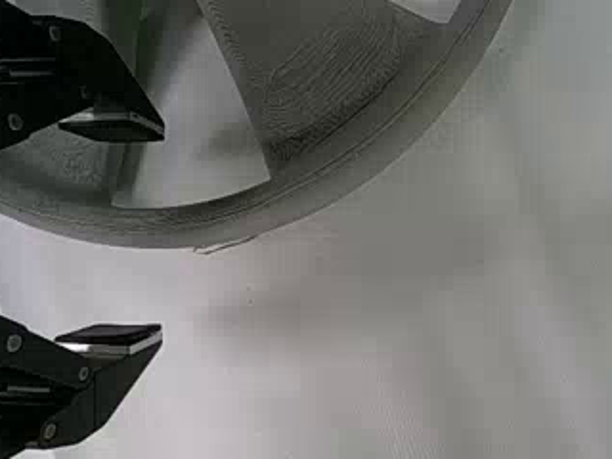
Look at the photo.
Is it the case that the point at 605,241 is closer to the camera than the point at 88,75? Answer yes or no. no
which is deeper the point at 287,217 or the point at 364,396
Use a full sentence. Between the point at 287,217 and the point at 364,396, the greater distance from the camera belongs to the point at 364,396.
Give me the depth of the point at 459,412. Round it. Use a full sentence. The estimated depth of the point at 459,412 from the camera is 0.17 meters.
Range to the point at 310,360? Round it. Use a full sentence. As far as I can tell, the point at 310,360 is 0.19 meters from the camera.
